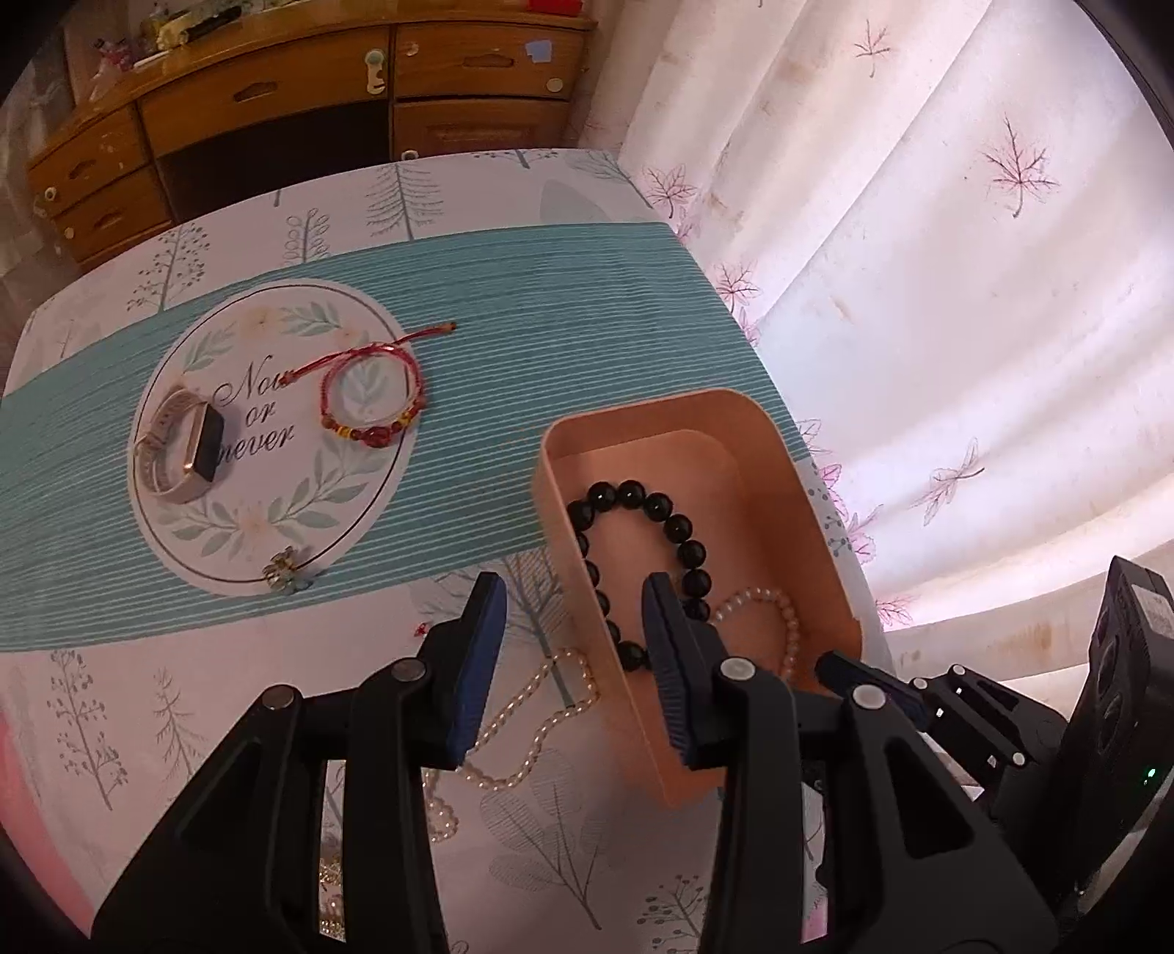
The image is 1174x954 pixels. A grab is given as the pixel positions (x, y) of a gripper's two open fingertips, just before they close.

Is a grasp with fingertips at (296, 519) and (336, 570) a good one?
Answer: No

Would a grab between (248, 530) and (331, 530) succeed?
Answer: No

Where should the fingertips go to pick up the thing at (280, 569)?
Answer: [[269, 546], [308, 598]]

